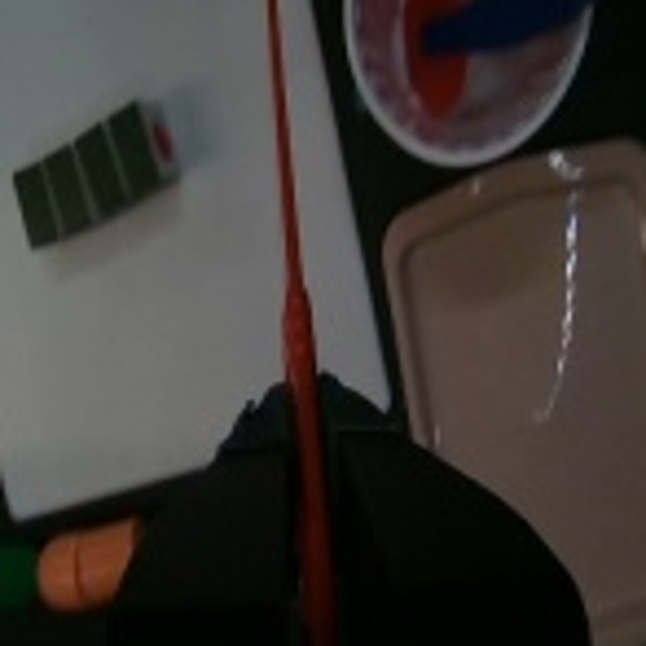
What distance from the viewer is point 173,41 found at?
42.9 cm

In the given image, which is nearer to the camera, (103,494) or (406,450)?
(406,450)

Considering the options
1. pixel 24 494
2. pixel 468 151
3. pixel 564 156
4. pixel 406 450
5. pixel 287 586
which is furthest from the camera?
pixel 24 494

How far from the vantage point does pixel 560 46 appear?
1.084ft

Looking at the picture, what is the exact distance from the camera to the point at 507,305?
0.414 meters

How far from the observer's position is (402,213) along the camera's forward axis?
0.417 meters

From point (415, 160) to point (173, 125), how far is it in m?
0.152

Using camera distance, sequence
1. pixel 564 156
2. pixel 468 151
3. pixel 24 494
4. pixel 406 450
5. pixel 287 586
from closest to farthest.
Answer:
pixel 287 586, pixel 406 450, pixel 468 151, pixel 564 156, pixel 24 494

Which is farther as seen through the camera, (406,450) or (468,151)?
(468,151)

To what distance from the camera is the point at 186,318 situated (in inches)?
17.12

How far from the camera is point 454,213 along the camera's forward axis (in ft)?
1.356

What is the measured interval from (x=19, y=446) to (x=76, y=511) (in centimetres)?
5.2

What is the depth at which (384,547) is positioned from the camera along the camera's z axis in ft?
0.272

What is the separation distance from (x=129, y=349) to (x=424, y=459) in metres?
0.365

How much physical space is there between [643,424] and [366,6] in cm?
23.7

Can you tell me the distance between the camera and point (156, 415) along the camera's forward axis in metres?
0.440

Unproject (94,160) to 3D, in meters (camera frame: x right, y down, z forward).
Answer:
(-0.138, -0.074, 0.408)

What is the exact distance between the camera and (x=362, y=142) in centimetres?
41.9

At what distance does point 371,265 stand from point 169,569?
34.8 cm

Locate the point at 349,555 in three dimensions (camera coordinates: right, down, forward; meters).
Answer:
(0.004, 0.025, 0.097)

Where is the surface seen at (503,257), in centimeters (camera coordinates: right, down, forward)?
(10.5, -2.9, 41.3)

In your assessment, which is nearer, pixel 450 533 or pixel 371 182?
pixel 450 533

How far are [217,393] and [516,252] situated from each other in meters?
0.193
